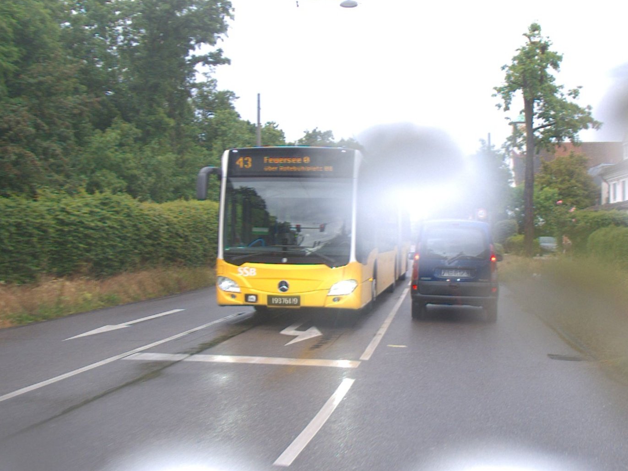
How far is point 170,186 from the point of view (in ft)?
116

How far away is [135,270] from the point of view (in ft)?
64.9

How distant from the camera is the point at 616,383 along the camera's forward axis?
7434 millimetres

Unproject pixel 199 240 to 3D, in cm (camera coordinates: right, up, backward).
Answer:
(-352, -16, -2291)

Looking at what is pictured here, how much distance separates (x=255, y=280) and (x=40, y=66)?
16404mm

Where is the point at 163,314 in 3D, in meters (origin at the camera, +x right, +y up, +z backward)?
(-2.84, -1.43, -14.10)

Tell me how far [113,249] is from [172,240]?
3632 millimetres

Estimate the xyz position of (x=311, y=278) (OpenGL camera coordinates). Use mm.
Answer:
(-47, -691, -12317)

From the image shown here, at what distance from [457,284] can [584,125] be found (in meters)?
17.9

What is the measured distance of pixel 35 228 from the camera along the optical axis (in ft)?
45.7

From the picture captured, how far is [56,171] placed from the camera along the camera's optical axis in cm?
2711

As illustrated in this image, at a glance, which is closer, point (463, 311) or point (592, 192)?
point (463, 311)

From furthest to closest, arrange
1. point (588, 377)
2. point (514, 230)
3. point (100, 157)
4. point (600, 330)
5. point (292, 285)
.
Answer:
point (514, 230) → point (100, 157) → point (292, 285) → point (600, 330) → point (588, 377)

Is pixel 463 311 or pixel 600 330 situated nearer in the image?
pixel 600 330

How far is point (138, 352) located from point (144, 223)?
1007cm

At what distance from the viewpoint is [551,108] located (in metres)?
29.4

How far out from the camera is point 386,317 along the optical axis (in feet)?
43.7

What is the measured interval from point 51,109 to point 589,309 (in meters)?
20.5

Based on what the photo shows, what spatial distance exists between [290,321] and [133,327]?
2.58 m

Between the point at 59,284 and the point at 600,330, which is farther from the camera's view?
the point at 59,284

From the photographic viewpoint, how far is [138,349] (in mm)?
9446

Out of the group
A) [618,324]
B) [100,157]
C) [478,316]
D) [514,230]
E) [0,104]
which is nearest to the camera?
[618,324]

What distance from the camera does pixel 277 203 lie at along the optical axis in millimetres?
14386
